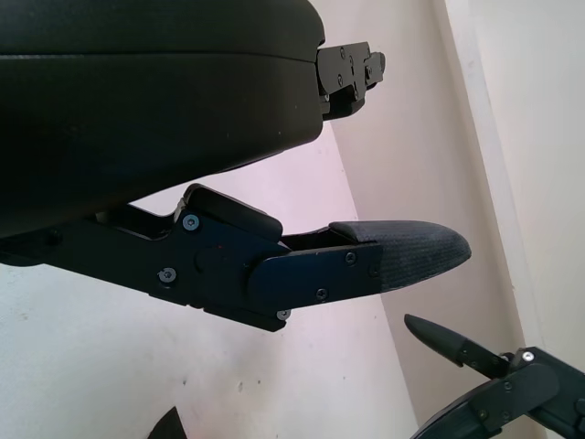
1. Distance of pixel (549,33) from camera < 20 cm? Yes or no?
No.
2. Is pixel (220,416) or is pixel (99,416) the farther one from the camera? Reply in plain English.
Pixel (220,416) is farther.
3. Estimate the camera's range to pixel (96,347). Reply in plain English.
Around 16.0 cm.
4. Along the optical axis, what's the offset from pixel (32,339) to pixel (433,37)? Reply in plain English.
That's about 24.7 cm.
5. Depth estimate for pixel (249,420), please. Reply in plain English.
Roughly 23.7 cm.
6. Could you tell me how far apart pixel (32,339) and pixel (433,37) really are? Reply in plain English.
43.1 cm or so.
